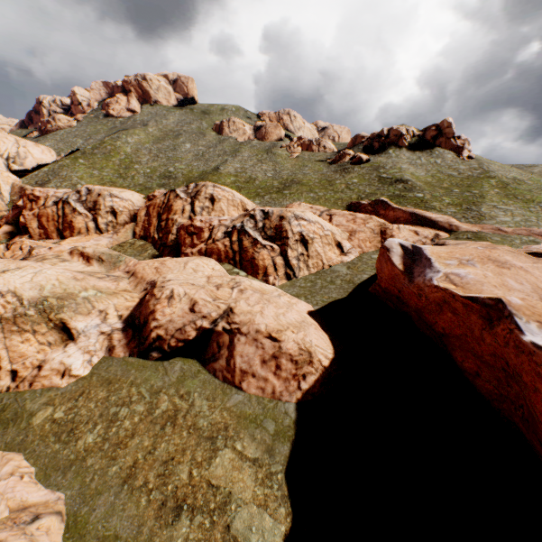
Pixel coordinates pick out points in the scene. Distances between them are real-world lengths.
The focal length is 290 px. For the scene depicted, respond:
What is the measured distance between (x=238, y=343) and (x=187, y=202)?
2695cm

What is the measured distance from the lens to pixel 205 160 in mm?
76381

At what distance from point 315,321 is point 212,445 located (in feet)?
33.5

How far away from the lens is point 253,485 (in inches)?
493

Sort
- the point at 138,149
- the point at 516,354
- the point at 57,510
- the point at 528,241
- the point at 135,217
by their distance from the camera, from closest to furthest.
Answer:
the point at 516,354, the point at 57,510, the point at 528,241, the point at 135,217, the point at 138,149

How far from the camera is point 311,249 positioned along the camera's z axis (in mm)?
30001

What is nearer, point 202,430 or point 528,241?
point 202,430

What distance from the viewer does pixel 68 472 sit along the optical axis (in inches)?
541

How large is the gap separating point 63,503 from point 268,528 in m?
8.65

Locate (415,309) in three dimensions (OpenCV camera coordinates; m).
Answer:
(9.40, 2.51, 18.60)

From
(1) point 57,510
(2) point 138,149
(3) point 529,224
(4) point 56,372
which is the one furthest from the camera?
(2) point 138,149

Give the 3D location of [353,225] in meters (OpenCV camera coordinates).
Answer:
(10.15, -5.54, 34.94)

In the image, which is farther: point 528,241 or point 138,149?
point 138,149

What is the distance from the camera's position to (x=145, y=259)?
34850 millimetres

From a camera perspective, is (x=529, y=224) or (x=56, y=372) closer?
(x=56, y=372)

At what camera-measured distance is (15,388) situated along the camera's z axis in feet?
60.0

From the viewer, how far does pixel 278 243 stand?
2920 cm

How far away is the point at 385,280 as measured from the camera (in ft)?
70.5

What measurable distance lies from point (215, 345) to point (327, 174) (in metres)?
55.1

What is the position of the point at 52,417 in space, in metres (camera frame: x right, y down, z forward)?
(-12.01, 8.08, 16.31)

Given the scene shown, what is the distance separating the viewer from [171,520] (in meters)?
11.7

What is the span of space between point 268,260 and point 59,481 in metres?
20.6

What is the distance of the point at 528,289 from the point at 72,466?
23611 millimetres
